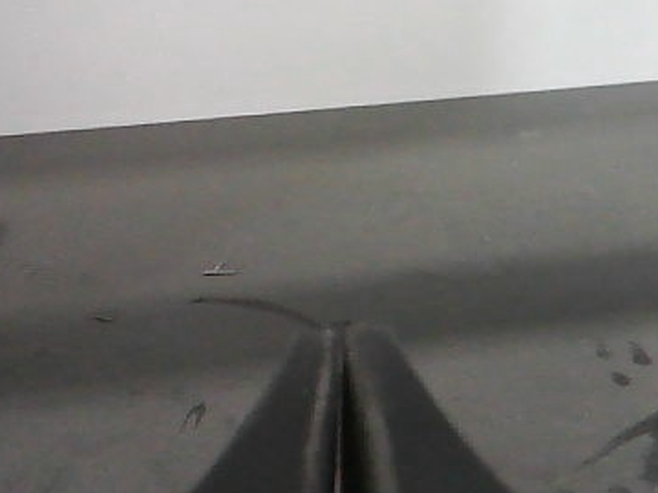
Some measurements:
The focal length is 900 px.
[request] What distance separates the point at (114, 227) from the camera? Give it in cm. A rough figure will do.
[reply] Somewhere near 65 cm.
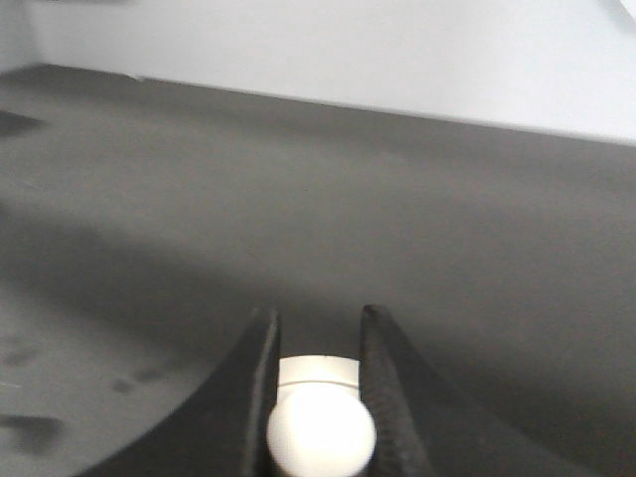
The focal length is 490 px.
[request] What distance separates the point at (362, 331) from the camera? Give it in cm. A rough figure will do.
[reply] Somewhere near 11 cm.
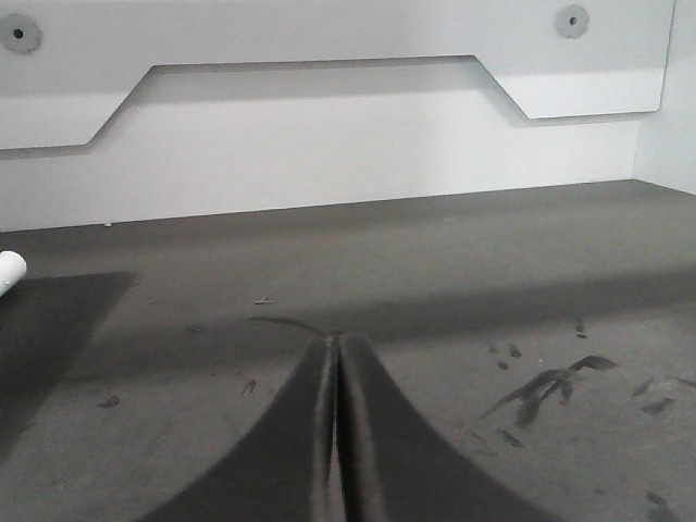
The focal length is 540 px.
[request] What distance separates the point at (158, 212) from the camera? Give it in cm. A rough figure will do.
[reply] Somewhere near 88 cm.
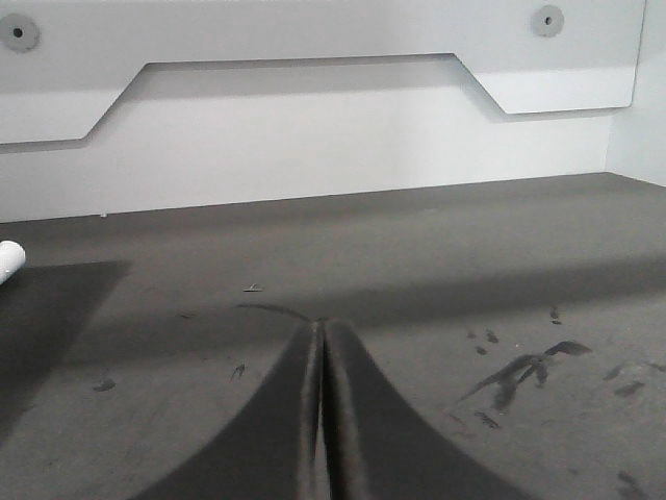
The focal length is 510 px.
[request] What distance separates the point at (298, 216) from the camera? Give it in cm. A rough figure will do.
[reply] Somewhere near 83 cm.
